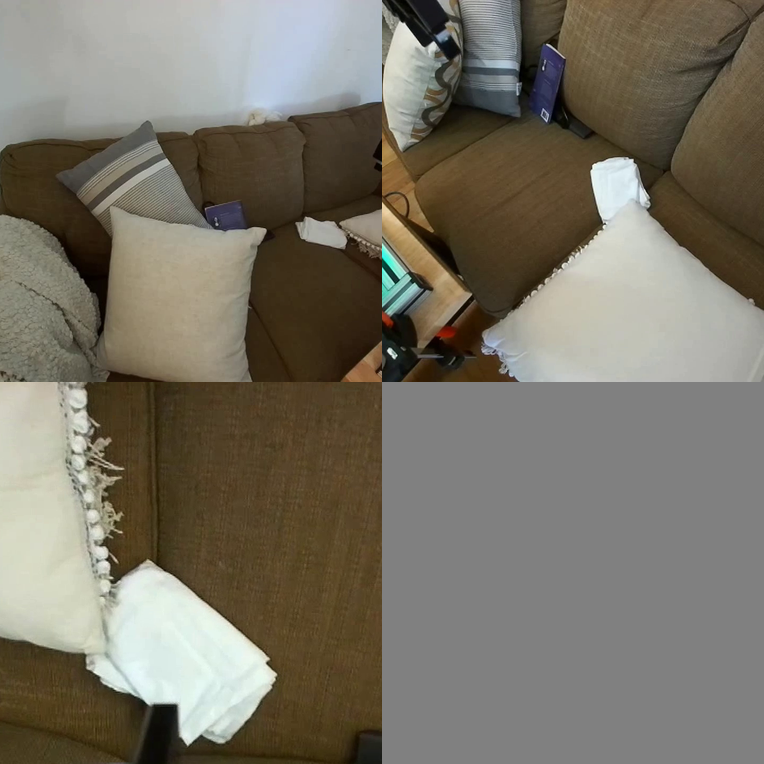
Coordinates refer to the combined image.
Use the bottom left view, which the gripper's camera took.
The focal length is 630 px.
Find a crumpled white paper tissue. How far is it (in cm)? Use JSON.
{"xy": [191, 659], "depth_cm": 68.9}
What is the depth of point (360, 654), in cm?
67.6
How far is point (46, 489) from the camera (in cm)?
58.6
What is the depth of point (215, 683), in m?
0.691
